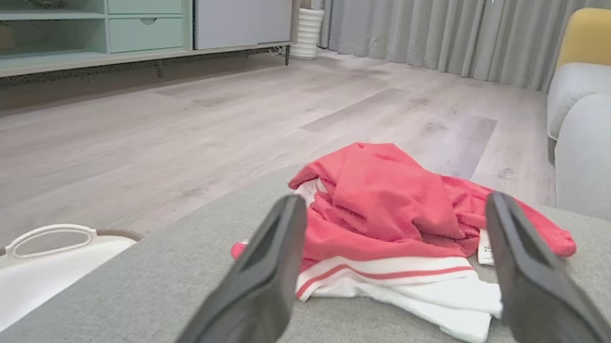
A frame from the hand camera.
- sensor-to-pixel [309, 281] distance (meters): 0.30
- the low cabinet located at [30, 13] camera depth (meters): 1.71
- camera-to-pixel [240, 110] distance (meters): 2.03
